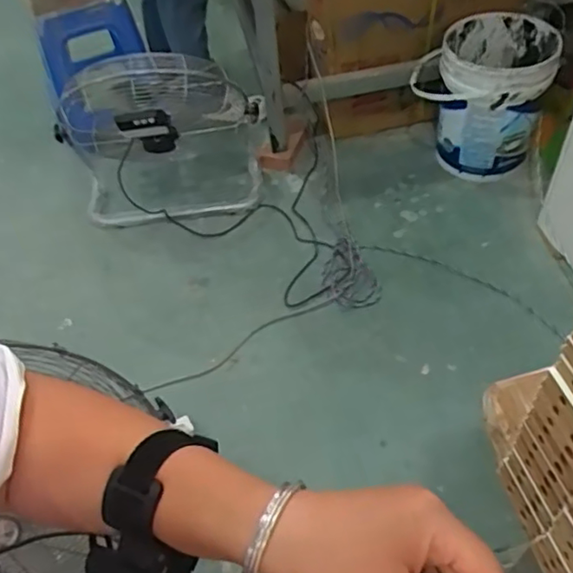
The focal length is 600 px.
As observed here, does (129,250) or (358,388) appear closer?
(358,388)

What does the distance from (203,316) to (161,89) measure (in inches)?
24.10

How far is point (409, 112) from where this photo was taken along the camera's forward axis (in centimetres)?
188.2

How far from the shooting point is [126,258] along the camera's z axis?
1767mm

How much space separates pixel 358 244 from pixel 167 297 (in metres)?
0.557

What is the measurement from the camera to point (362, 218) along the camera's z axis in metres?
1.734

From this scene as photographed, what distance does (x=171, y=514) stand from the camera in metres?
0.311

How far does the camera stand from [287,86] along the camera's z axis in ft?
5.719

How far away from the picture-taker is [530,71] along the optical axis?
1.514 metres

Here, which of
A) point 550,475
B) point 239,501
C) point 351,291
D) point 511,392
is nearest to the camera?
point 239,501

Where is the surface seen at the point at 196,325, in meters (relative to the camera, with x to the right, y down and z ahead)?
(-0.237, 0.102, 1.589)

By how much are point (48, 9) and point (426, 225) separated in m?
1.273

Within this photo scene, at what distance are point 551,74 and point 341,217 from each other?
2.141 feet

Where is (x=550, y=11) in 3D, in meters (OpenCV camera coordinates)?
(0.814, -0.849, 1.855)

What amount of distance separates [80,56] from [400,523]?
2.220 m

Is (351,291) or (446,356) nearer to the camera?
(446,356)

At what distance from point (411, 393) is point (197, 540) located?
1121 millimetres

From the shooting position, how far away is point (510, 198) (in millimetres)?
1791

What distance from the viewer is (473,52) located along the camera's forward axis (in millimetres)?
1710

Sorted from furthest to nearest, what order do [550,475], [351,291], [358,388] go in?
[351,291]
[358,388]
[550,475]

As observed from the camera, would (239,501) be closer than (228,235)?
Yes

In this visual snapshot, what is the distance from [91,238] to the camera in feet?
5.961

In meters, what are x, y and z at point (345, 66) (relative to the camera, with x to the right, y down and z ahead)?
(0.171, -0.638, 1.744)
